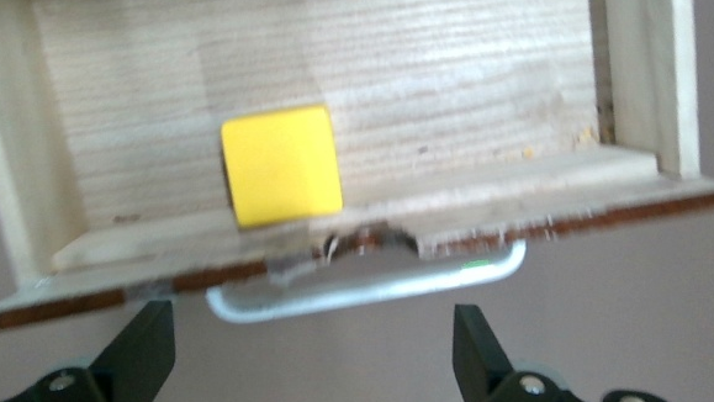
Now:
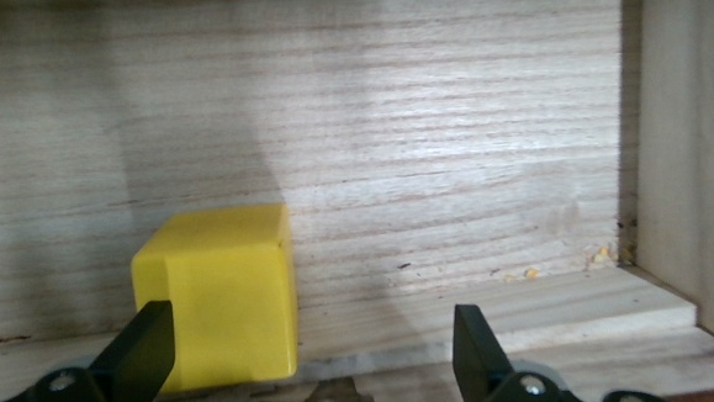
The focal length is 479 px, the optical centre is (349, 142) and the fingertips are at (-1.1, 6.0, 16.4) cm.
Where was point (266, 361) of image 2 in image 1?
[320, 197]
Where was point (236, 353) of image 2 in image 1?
[297, 191]
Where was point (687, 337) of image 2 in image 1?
[650, 181]
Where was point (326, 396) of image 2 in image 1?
[366, 226]
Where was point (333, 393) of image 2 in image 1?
[371, 225]
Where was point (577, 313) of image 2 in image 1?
[561, 170]
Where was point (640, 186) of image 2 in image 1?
[612, 74]
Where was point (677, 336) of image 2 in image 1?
[641, 178]
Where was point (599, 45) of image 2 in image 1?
out of view
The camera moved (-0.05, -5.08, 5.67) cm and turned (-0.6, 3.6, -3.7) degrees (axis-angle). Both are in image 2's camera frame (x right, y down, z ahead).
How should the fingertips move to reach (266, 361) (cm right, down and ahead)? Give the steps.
In image 1: (320, 197)
Lens distortion: small
With the camera's turn undone = (320, 197) rotated by (0.6, -3.6, 3.7) degrees = (286, 189)
Disparity in y = 189 − 361 = -172 px
Pixels from centre = 189 − 142 = 47 px
Depth = (focal length × move down − pixels from centre × move ahead) / disparity = (479 × (-5.08) − 47 × 5.67) / (-172) = (-2433.32 − 266.49) / (-172) = -2699.81 / (-172) = 15.7 cm
Right of the camera = (x − centre x) × depth / focal length = (266 − 349) × 15.7 / 479 = -2.7 cm
Down from the camera = (y − centre y) × depth / focal length = (361 − 142) × 15.7 / 479 = 7.2 cm
Offset = (right, down, depth) − fingertips = (-2.7, 7.2, 15.7) − (-1.1, 6.0, 16.4) = (-1.6, 1.2, -0.7) cm
Would the fingertips close on that exact spot? maybe
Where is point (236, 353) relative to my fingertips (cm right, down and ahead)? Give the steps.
In image 1: (297, 191)
Lens distortion: small
With the camera's turn undone = (297, 191) rotated by (0.6, -3.6, 3.7) degrees = (263, 182)
Disparity in y = 182 − 353 = -171 px
Pixels from centre = 182 − 142 = 40 px
Depth = (focal length × move down − pixels from centre × move ahead) / disparity = (479 × (-5.08) − 40 × 5.67) / (-171) = (-2433.32 − 226.8) / (-171) = -2660.12 / (-171) = 15.6 cm
Right of the camera = (x − centre x) × depth / focal length = (236 − 349) × 15.6 / 479 = -3.7 cm
Down from the camera = (y − centre y) × depth / focal length = (353 − 142) × 15.6 / 479 = 6.9 cm
Offset = (right, down, depth) − fingertips = (-3.7, 6.9, 15.6) − (-1.1, 6.0, 16.4) = (-2.6, 0.9, -0.8) cm
Would the fingertips close on that exact spot? maybe
